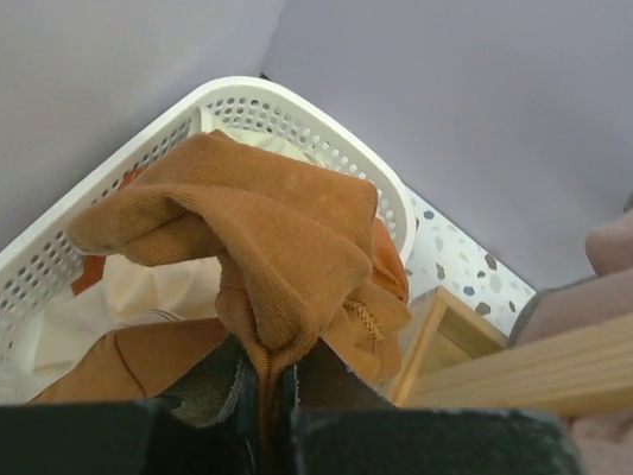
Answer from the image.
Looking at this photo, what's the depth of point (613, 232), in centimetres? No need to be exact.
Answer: It's about 31 cm away.
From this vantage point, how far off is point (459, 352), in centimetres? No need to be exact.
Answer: That's 49 cm.
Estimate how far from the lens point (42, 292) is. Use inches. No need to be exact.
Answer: 14 in, roughly.
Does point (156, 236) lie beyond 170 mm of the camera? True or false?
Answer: False.
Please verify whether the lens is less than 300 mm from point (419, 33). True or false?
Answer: False.
